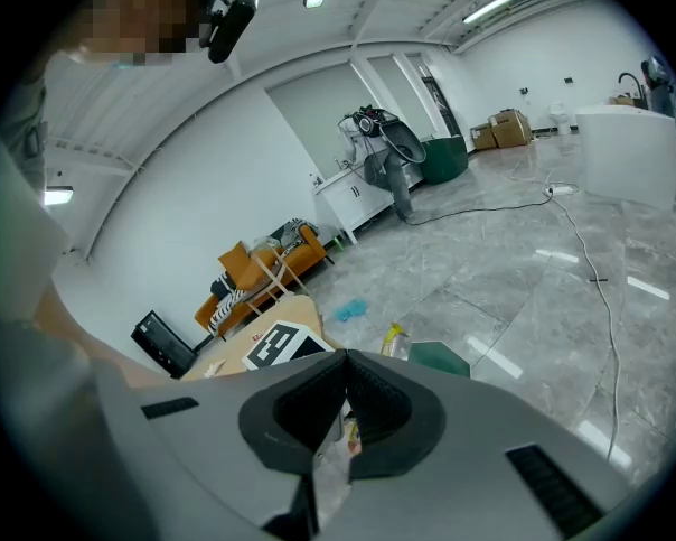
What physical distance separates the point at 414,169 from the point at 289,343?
3135 mm

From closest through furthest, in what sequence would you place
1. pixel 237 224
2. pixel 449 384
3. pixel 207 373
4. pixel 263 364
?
pixel 449 384, pixel 263 364, pixel 207 373, pixel 237 224

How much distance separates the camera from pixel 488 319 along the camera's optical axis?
1.716 feet

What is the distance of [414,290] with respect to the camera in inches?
35.62

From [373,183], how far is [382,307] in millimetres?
1362

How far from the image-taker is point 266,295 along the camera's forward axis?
180.0cm

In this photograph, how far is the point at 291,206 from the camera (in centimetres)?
216.1

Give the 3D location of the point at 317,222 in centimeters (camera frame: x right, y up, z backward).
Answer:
(-29.4, 67.6, -231.3)

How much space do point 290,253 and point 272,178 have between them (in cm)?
109.1

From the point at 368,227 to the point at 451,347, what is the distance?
1.92 metres

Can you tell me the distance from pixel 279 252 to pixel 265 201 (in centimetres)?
75.3

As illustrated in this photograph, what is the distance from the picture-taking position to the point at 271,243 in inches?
79.64

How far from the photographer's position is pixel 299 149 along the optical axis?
195.6 cm

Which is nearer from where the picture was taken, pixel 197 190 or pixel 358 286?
pixel 358 286

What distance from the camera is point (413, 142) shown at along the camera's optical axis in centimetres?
119.7

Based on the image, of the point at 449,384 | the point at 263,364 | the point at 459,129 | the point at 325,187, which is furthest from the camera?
the point at 459,129

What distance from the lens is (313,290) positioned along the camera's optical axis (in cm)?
165.4

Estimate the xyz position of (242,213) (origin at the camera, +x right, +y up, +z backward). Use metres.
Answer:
(-1.272, 0.750, -2.019)

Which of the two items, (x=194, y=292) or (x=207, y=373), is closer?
(x=207, y=373)

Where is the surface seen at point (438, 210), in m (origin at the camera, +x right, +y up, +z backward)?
(1.021, 0.622, -1.505)

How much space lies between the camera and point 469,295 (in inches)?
26.10

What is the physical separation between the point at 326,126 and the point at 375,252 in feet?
6.58

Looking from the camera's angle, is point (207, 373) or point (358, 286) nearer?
point (207, 373)
